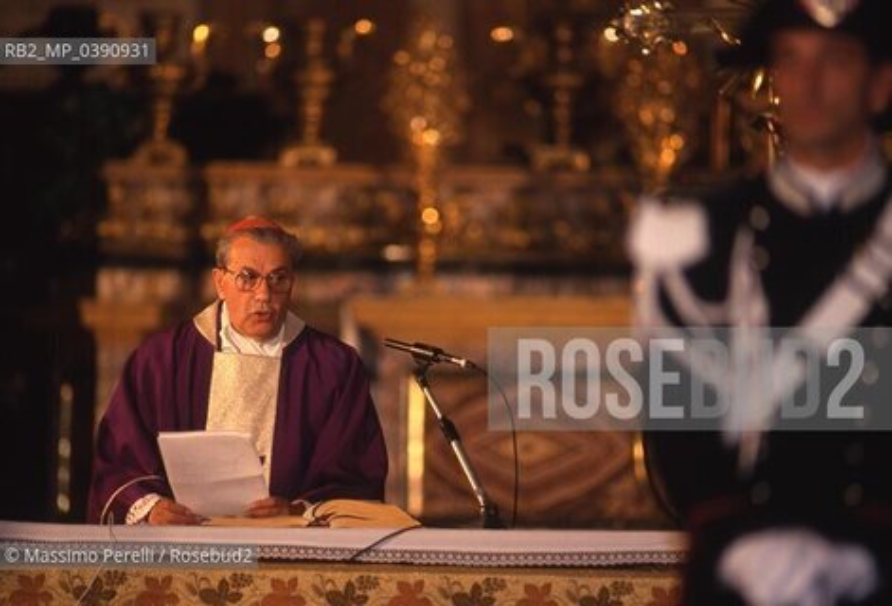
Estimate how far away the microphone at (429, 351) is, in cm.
1516.4
